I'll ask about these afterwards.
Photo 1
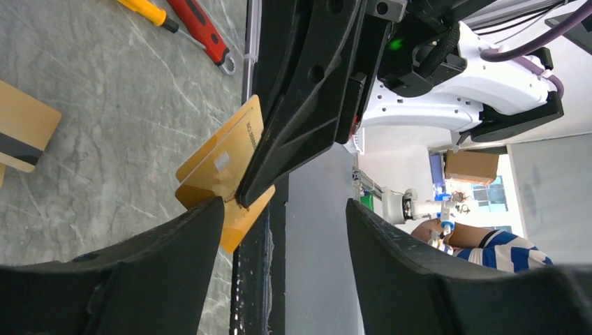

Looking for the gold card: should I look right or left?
left
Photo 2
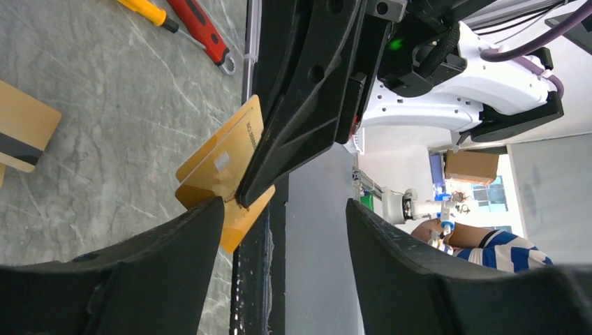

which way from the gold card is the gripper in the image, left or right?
right
